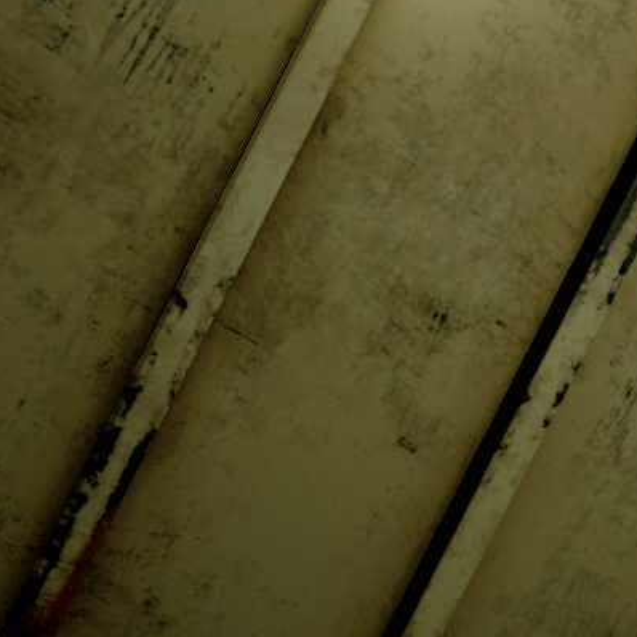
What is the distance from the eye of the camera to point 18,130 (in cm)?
128

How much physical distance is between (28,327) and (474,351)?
139 centimetres

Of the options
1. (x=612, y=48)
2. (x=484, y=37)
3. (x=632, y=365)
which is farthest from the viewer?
(x=632, y=365)

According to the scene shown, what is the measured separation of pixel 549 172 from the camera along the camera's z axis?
171 cm

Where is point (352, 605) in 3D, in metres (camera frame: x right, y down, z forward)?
(0.10, 0.95, 1.84)

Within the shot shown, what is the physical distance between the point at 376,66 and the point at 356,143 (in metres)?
0.24

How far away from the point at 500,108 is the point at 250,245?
3.03ft

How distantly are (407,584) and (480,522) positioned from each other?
13.3 inches

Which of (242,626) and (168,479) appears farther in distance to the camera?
(242,626)

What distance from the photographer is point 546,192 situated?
1726 mm

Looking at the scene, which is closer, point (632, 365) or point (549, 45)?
point (549, 45)

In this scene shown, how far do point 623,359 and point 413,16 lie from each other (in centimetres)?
138

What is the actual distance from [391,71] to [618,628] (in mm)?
2188

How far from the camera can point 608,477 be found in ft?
6.59

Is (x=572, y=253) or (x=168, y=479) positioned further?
(x=572, y=253)

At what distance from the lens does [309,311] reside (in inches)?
62.9

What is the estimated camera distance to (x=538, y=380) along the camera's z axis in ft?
5.77

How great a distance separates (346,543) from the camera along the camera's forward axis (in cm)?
179

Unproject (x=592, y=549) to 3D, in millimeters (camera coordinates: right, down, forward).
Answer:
(983, 823, 2051)

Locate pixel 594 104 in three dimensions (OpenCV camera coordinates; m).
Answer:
(0.91, -0.71, 1.71)

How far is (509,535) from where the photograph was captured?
1.95 m

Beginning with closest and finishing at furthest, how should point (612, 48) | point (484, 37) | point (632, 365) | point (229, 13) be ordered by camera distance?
point (229, 13) → point (484, 37) → point (612, 48) → point (632, 365)

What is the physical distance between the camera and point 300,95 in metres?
1.38
